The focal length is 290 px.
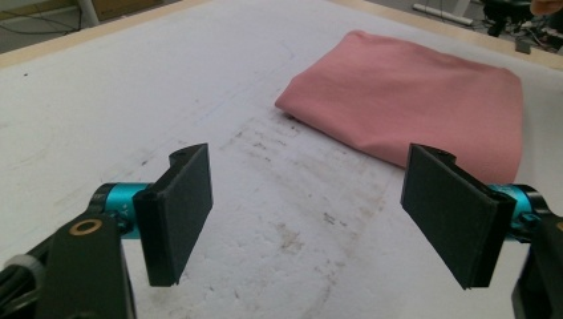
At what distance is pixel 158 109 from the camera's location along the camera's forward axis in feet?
0.858

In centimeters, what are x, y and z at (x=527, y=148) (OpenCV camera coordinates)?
(21.8, -0.9, 25.1)

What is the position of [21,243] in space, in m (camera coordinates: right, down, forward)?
(-0.146, 0.048, 0.161)

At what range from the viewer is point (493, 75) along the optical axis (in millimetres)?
293

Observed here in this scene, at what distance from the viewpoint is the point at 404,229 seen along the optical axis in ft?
0.619

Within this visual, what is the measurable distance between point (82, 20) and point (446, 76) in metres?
2.100

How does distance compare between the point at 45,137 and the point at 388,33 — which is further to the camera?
the point at 388,33

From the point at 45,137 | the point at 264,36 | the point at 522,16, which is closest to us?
the point at 45,137

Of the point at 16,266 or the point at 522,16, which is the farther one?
the point at 522,16

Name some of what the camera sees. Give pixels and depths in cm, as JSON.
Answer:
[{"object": "cloth", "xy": [410, 100], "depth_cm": 26.3}]

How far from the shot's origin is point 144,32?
1.183ft

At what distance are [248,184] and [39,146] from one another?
0.535 feet

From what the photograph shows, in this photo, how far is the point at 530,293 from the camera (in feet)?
0.226

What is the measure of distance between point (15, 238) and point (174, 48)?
0.252 meters

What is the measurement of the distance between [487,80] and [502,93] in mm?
23

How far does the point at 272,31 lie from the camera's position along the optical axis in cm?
39.5

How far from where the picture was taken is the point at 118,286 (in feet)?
0.171

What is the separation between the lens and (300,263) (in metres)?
0.165
